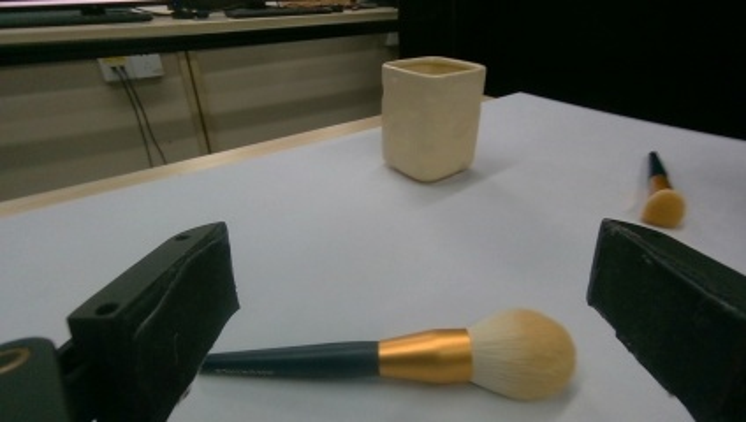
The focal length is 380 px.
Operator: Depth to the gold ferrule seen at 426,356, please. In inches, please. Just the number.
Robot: 7
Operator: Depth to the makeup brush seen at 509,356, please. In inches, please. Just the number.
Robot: 7
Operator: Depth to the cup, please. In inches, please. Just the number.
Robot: 13
